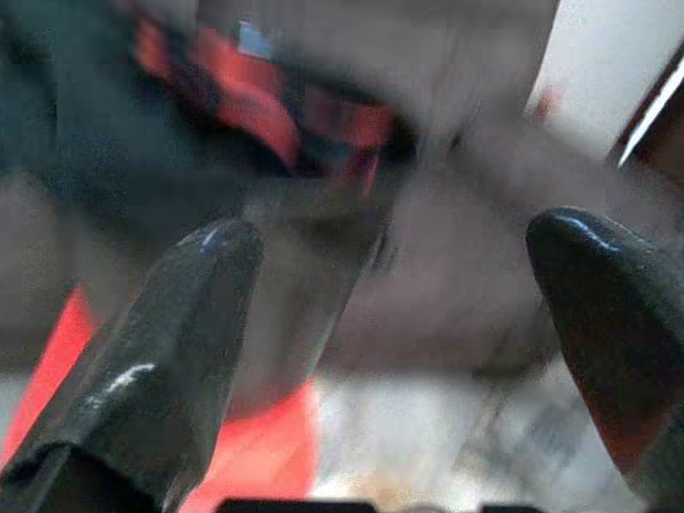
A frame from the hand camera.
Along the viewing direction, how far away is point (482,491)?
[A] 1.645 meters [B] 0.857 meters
B
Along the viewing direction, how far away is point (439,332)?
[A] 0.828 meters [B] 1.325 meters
A
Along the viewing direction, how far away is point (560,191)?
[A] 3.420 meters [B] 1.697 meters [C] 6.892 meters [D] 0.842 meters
D
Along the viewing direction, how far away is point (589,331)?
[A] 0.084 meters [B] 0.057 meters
A
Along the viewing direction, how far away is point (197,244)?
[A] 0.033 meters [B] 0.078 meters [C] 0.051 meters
B
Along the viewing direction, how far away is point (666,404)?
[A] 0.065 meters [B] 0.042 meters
A
